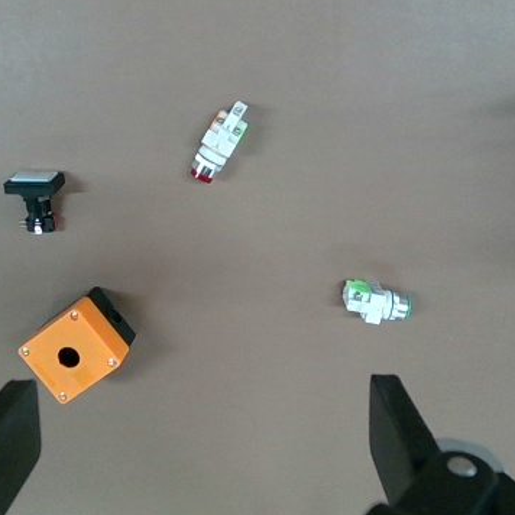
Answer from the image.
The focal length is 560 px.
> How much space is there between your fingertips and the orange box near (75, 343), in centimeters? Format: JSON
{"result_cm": 41.0}
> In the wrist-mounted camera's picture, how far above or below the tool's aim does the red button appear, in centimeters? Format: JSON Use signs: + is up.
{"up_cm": 6.5}
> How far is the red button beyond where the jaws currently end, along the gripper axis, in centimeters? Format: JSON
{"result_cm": 36.5}
